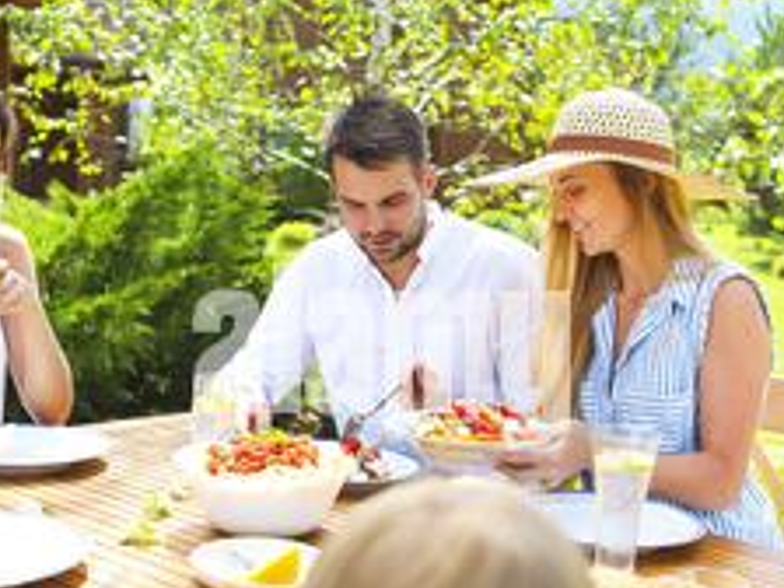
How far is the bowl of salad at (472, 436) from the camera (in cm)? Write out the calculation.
Opposite edges: (411, 436), (550, 433)
Actual span ≈ 24.8 cm
Span in the image = √((550 − 411)² + (436 − 433)²) = 139 px
Focal length ≈ 1230 px
Depth = focal length × actual span ÷ span in the image = 1230 × 24.8 ÷ 139 = 219.5 cm
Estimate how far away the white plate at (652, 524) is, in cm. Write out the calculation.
Opposite edges: (549, 515), (703, 525)
Actual span ≈ 27.8 cm
Span in the image = √((703 − 549)² + (525 − 515)²) = 154 px
Depth = focal length × actual span ÷ span in the image = 1230 × 27.8 ÷ 154 = 222.0 cm
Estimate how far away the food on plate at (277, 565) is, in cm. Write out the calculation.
Opposite edges: (256, 582), (302, 549)
Actual span ≈ 8.5 cm
Span in the image = √((302 − 256)² + (582 − 549)²) = 57 px
Depth = focal length × actual span ÷ span in the image = 1230 × 8.5 ÷ 57 = 183.4 cm
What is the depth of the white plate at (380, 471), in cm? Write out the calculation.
Opposite edges: (341, 494), (420, 465)
Actual span ≈ 17.0 cm
Span in the image = √((420 − 341)² + (494 − 465)²) = 84 px
Depth = focal length × actual span ÷ span in the image = 1230 × 17.0 ÷ 84 = 248.9 cm
